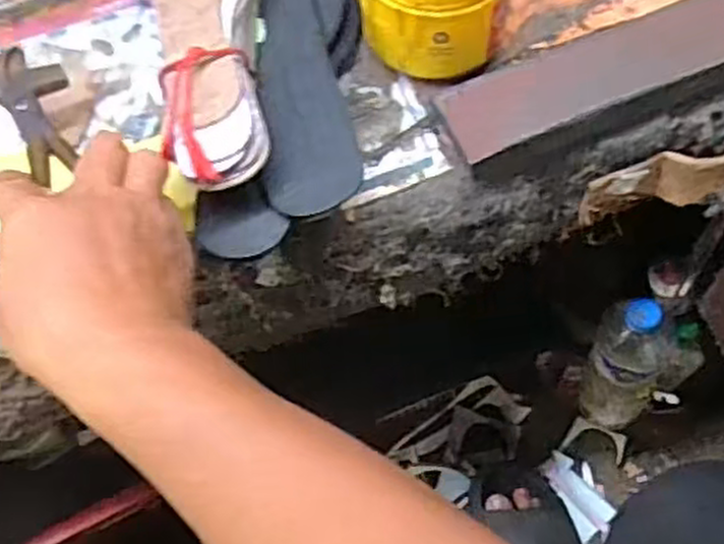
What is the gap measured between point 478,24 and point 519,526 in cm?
67.0

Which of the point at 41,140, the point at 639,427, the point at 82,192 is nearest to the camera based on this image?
the point at 82,192

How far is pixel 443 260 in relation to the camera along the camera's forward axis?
0.54 metres

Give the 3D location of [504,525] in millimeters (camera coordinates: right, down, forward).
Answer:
(175, 309, 946)

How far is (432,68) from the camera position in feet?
1.62

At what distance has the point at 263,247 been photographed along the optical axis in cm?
46.6

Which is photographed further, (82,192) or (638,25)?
(638,25)

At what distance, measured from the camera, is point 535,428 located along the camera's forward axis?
1.04m

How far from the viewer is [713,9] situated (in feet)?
1.66

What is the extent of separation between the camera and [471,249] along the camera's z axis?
0.54 m

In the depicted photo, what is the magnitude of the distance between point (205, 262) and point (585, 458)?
0.71 metres

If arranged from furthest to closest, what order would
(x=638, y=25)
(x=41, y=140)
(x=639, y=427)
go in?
(x=639, y=427) > (x=638, y=25) > (x=41, y=140)

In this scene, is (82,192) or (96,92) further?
(96,92)

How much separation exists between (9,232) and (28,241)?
1.6cm

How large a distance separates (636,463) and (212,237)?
2.473ft

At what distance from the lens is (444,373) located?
1.01 metres

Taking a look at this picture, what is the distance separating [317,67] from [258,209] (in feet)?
0.33

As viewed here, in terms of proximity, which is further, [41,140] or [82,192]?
[41,140]

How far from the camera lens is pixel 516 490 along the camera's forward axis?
965 millimetres

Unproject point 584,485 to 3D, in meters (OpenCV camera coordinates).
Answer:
(0.288, 0.276, 0.995)

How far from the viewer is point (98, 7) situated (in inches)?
23.04

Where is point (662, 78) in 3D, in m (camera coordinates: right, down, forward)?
(0.187, -0.120, 0.481)

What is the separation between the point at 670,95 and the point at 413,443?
24.45 inches
